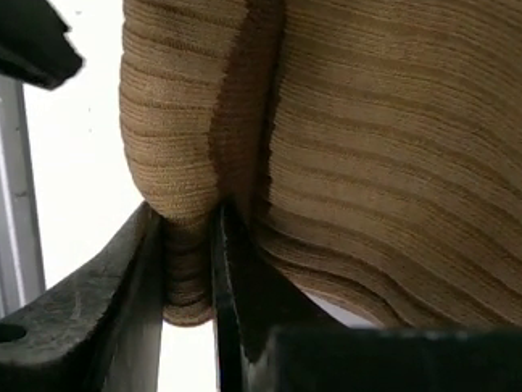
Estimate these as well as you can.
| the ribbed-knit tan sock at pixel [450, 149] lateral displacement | 46 mm to the right |
